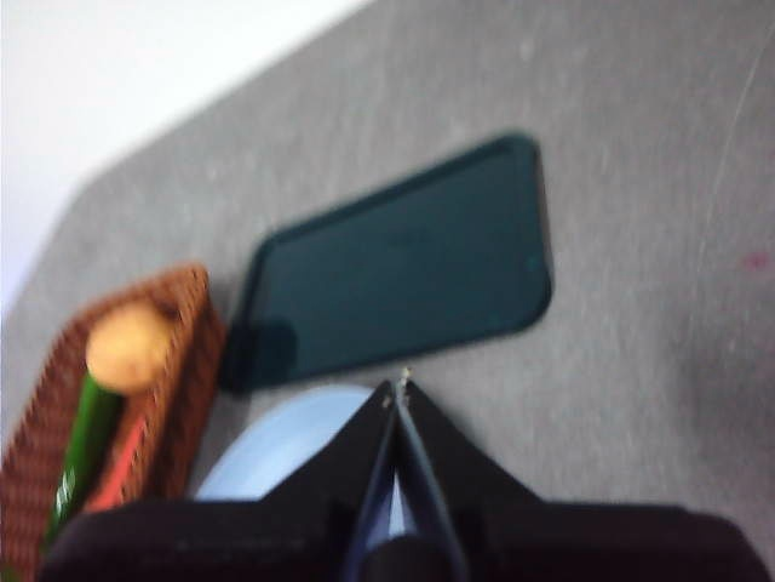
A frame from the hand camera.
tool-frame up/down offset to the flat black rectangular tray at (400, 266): 5 centimetres down
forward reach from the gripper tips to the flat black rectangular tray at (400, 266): 25 centimetres
